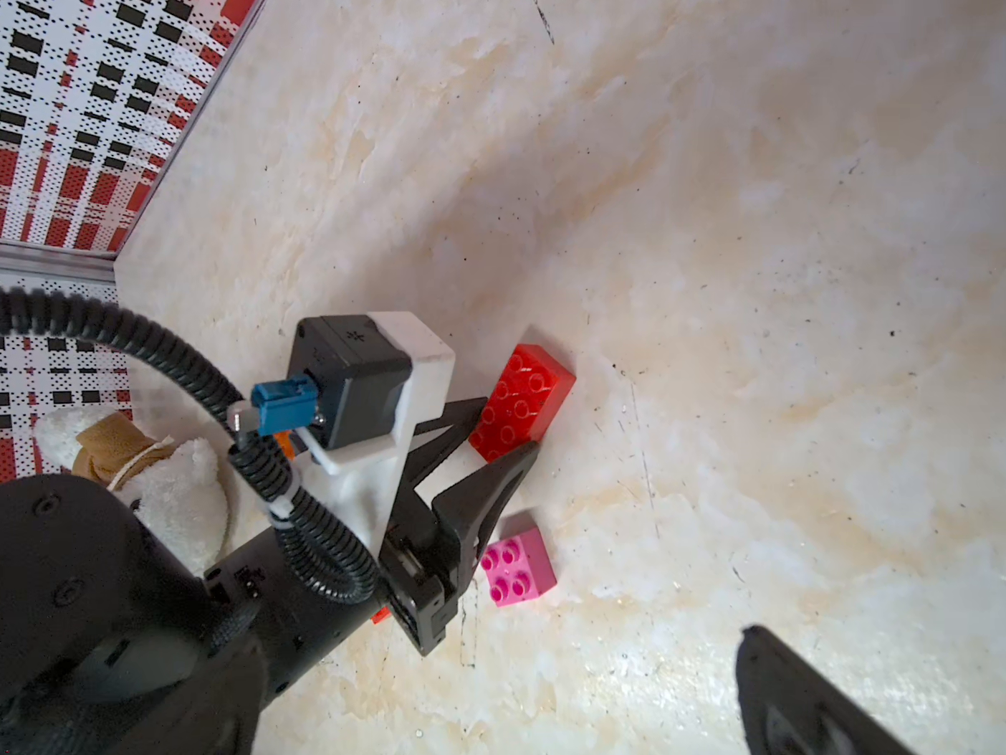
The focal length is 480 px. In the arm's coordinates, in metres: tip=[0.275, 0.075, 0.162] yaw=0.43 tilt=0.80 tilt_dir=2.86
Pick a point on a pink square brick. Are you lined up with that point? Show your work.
Pink square brick: at (516, 566)
Where the gripper would land if lowered straight down: (705, 521)
Offset right in the picture: about -0.092 m
Offset up in the picture: about -0.034 m
Picture right, in the arm's axes = (cos(yaw), sin(yaw)) = (cos(0.43), sin(0.43)) = (0.909, 0.417)
Picture up, in the arm's axes = (-sin(yaw), cos(yaw)) = (-0.417, 0.909)
Move = offset right * picture right + offset up * picture up = -0.092 * (0.909, 0.417) + (-0.034) * (-0.417, 0.909) = (-0.069, -0.069) m
Target = tip + move = (0.275, 0.075) + (-0.069, -0.069) = (0.206, 0.006) m
Length of the move = sqrt((-0.069)^2 + (-0.069)^2) = 0.098 m
Lined up (within 0.02 m)? 0.098 >= 0.02, so no
